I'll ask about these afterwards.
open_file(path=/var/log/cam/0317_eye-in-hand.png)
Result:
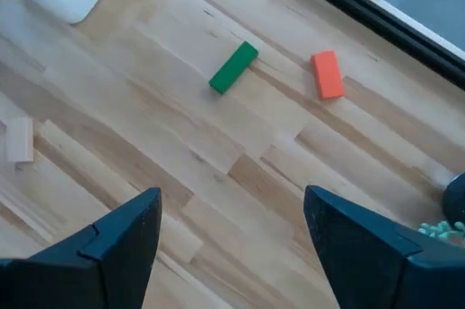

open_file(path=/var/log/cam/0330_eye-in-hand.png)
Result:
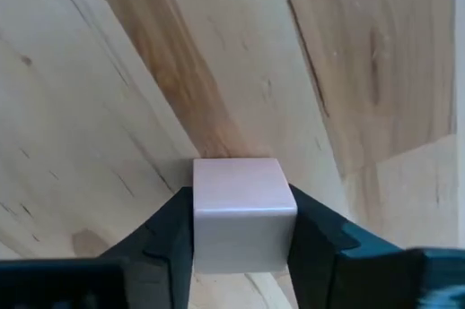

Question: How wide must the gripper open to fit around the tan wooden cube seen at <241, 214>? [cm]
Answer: It's about 2.9 centimetres across.

